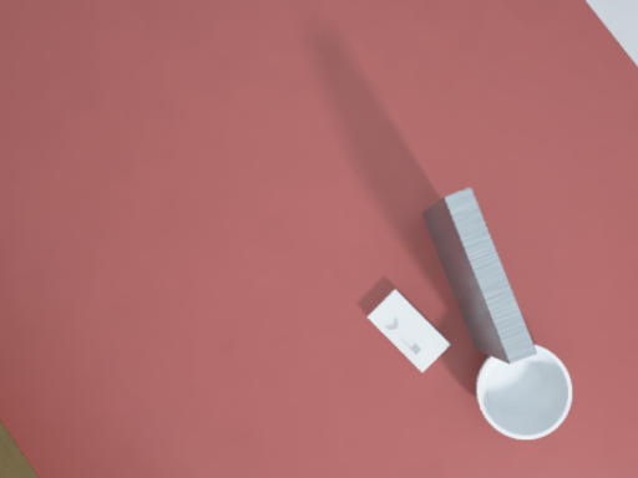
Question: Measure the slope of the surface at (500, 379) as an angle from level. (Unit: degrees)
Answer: approx. 0 deg

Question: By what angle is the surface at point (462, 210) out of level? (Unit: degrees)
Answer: approx. 0 deg

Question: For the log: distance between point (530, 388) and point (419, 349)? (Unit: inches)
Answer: approx. 5 inches

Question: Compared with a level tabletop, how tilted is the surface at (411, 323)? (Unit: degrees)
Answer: approx. 0 deg

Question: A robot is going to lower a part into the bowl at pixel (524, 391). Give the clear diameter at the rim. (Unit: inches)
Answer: approx. 4 inches

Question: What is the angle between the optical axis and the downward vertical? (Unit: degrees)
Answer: approx. 4 deg

